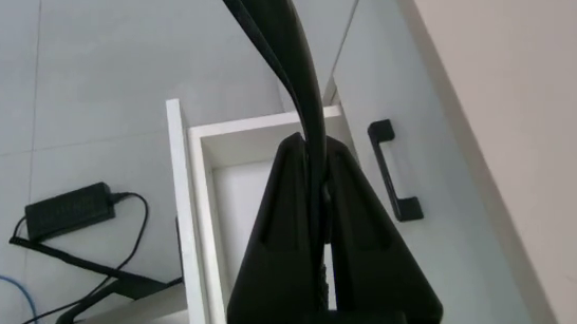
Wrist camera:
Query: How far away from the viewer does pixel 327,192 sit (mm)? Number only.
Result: 103
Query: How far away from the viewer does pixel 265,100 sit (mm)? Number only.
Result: 1013
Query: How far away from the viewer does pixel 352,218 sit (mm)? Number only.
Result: 89
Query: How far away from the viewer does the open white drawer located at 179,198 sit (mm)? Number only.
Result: 417
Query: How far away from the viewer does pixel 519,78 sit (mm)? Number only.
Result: 221
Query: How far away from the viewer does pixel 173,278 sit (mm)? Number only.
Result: 880
